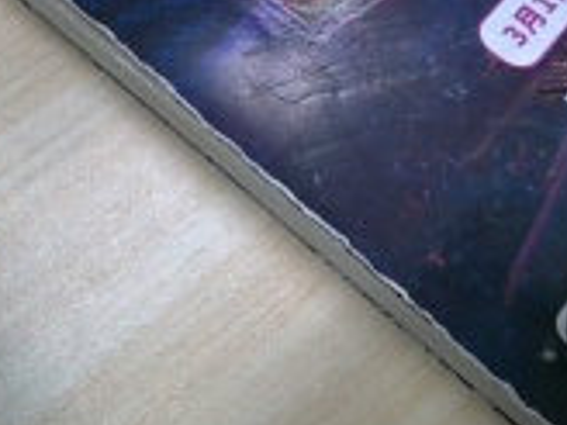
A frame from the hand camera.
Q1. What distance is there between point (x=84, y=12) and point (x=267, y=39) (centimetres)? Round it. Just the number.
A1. 3

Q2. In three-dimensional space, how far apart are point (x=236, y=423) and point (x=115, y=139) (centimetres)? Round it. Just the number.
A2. 5

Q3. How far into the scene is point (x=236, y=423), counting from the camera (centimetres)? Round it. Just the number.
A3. 10

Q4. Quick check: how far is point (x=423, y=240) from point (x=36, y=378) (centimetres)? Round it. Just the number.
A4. 6

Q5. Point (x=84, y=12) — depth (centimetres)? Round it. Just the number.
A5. 11

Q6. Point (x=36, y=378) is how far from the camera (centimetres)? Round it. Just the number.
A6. 10

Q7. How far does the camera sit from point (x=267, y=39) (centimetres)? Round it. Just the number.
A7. 12

